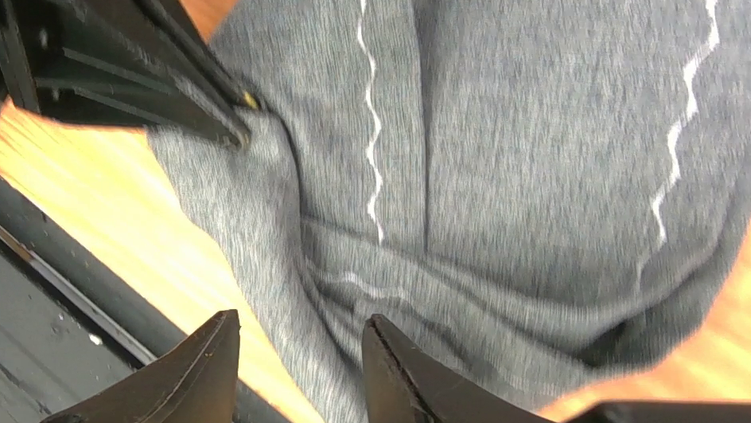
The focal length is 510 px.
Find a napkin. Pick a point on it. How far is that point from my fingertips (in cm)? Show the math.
Where the fingertips would meet: pixel (297, 322), depth ≈ 14.9 cm
Napkin: pixel (515, 193), depth ≈ 20.3 cm
Ahead = object depth - fingertip depth = 20.3 - 14.9 = 5.4 cm
Right of the fingertips ≈ 8.6 cm
Down from the fingertips ≈ -4.5 cm
Distance = √(ahead² + right² + down²) = √(5.4² + 8.6² + (-4.5)²) = 11.1 cm
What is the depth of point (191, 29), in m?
0.183
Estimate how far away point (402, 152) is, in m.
0.213
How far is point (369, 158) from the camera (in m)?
0.218
